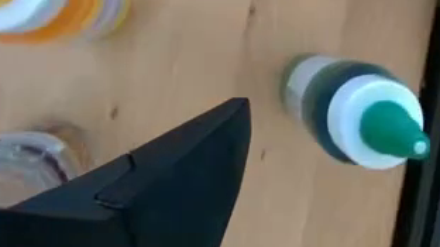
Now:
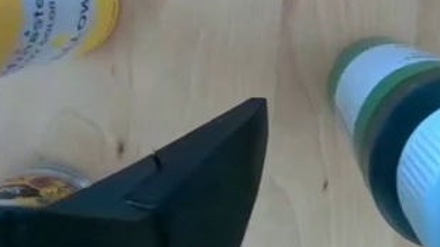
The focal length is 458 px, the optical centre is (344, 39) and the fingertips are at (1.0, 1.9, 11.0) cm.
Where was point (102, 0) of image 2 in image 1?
[119, 2]
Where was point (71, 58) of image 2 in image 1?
[86, 43]
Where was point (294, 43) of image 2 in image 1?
[253, 46]
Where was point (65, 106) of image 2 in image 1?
[76, 78]
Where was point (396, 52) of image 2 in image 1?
[326, 59]
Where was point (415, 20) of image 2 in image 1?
[339, 40]
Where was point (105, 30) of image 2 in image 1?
[118, 24]
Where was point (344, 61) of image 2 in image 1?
[292, 66]
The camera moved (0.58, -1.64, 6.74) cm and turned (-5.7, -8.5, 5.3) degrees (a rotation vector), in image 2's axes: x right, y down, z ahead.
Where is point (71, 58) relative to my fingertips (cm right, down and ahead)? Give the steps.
Same point in image 1: (86, 43)
Lens distortion: small
Without the rotation = (86, 43) rotated by (5.7, 8.5, -5.3) degrees = (168, 18)
Disparity in x = 168 - 71 = 97 px
Pixels from centre = 168 - 344 = -176 px
Depth = (focal length * move right - pixels from centre * move ahead) / disparity = (458 * 0.58 - (-176) * 6.74) / 97 = (265.64 - (-1186.24)) / 97 = 1451.88 / 97 = 15.0 cm
Right of the camera = (x - centre x) * depth / focal length = (71 - 344) * 15.0 / 458 = -8.9 cm
Down from the camera = (y - centre y) * depth / focal length = (58 - 39) * 15.0 / 458 = 0.6 cm
From the fingertips = (right, down, depth) - fingertips = (-8.9, 0.6, 15.0) - (1.0, 1.9, 11.0) = (-9.9, -1.3, 4.0) cm
Between the fingers? no
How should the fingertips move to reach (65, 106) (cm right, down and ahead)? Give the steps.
Same point in image 1: (76, 78)
Lens distortion: small
Without the rotation = (76, 78) rotated by (5.7, 8.5, -5.3) degrees = (164, 51)
Disparity in x = 164 - 65 = 99 px
Pixels from centre = 164 - 344 = -180 px
Depth = (focal length * move right - pixels from centre * move ahead) / disparity = (458 * 0.58 - (-180) * 6.74) / 99 = (265.64 - (-1213.2)) / 99 = 1478.84 / 99 = 14.9 cm
Right of the camera = (x - centre x) * depth / focal length = (65 - 344) * 14.9 / 458 = -9.1 cm
Down from the camera = (y - centre y) * depth / focal length = (106 - 39) * 14.9 / 458 = 2.2 cm
From the fingertips = (right, down, depth) - fingertips = (-9.1, 2.2, 14.9) - (1.0, 1.9, 11.0) = (-10.1, 0.3, 3.9) cm
Between the fingers? no
